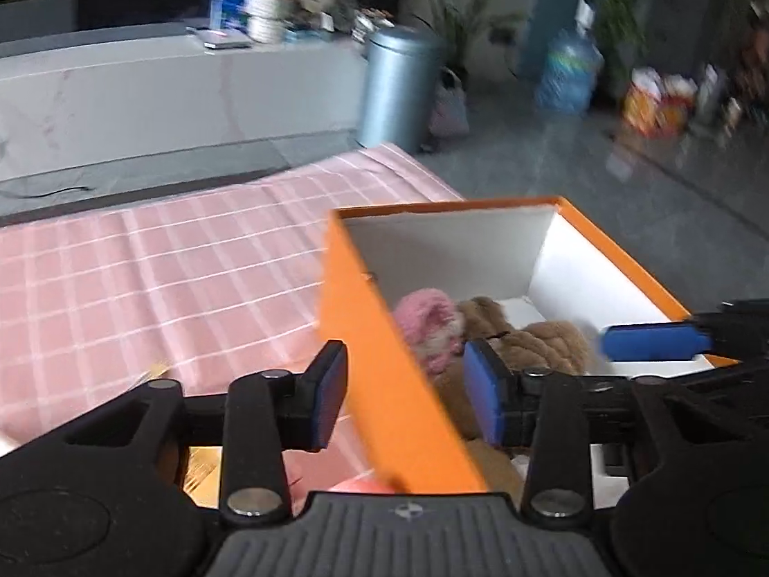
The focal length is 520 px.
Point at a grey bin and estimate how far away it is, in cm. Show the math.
Pixel: (403, 58)
Opposite edges: (366, 84), (435, 93)
Apparent size = sqrt((435 - 366)^2 + (93 - 84)^2) = 70 px
Real size ≈ 22.2 cm
Distance from the camera = focal length * real size / apparent size = 520 * 22.2 / 70 = 164.9 cm
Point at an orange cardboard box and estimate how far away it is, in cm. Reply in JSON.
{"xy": [534, 255], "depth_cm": 46.9}
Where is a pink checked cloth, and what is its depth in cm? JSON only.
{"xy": [42, 321], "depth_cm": 33.6}
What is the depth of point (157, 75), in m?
1.295
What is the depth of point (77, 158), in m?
1.263
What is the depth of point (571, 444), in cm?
7.1
